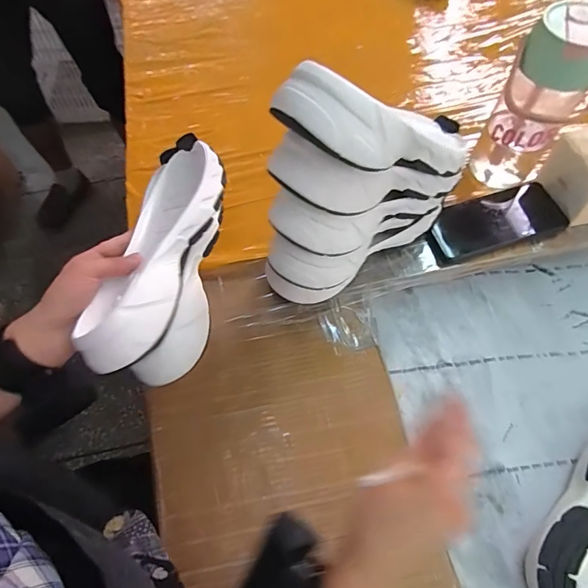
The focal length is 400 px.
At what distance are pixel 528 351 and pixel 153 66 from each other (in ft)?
2.36

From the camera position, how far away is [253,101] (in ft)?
2.19

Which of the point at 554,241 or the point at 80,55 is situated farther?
the point at 80,55

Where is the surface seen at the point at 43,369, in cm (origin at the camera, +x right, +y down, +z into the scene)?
(-22.5, 7.0, 35.4)

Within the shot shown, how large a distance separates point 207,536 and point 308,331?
0.24 metres

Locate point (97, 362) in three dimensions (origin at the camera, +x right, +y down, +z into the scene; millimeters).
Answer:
(-162, 58, 327)

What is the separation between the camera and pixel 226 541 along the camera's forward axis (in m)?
0.35

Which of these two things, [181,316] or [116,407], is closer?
[181,316]

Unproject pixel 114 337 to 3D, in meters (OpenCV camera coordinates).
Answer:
(-0.145, 0.037, 0.322)

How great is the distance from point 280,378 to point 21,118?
1.26 metres

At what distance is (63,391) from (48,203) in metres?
1.49

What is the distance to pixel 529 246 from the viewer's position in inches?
20.37

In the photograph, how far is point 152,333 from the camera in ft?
1.08

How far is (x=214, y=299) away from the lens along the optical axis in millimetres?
496

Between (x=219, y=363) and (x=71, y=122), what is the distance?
5.641 feet

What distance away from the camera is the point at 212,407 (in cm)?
42.4

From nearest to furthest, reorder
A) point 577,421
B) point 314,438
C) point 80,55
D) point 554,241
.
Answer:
point 314,438 → point 577,421 → point 554,241 → point 80,55

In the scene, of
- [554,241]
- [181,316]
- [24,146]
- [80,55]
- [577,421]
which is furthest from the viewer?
[24,146]

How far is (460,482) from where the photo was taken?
0.23 metres

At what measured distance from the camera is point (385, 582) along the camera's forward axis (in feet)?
0.76

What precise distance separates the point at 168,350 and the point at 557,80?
48.0 cm

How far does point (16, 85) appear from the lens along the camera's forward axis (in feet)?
3.69

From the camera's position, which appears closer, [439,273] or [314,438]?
[314,438]
